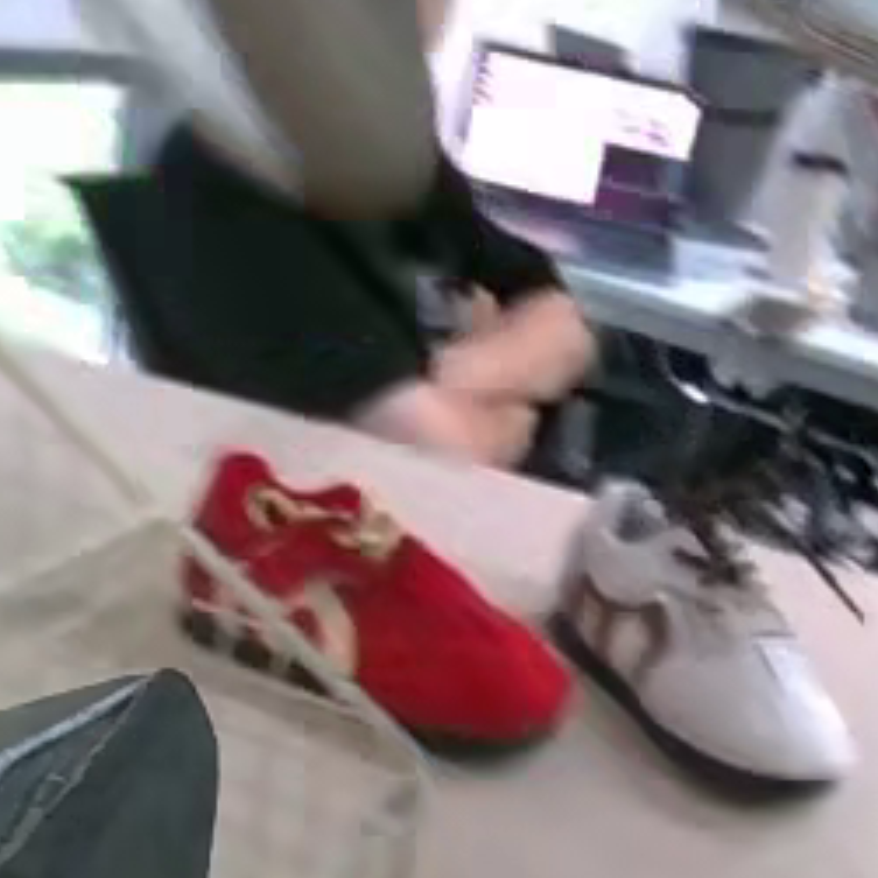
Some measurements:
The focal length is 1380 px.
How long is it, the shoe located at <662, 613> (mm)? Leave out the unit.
140
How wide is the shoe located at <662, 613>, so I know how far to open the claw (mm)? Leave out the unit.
67
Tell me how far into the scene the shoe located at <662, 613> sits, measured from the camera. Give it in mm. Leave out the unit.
511
